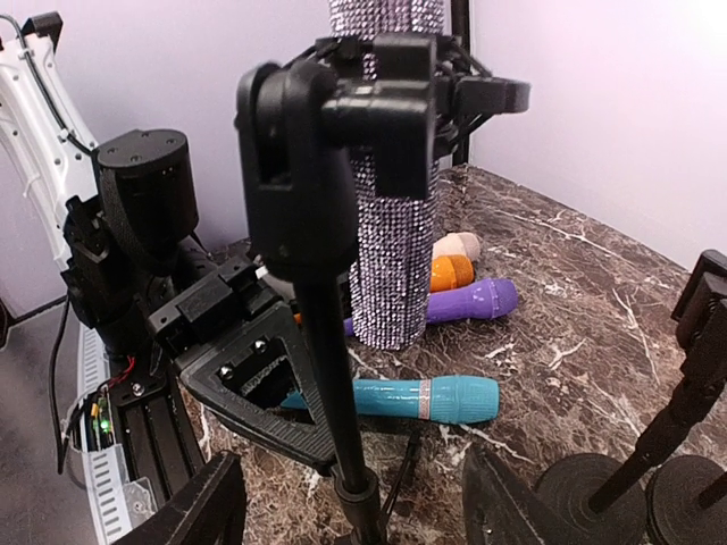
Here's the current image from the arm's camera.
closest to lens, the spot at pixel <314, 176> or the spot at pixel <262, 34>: The spot at pixel <314, 176>.
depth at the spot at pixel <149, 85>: 48.3 centimetres.
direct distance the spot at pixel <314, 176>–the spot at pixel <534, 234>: 60.1 centimetres.
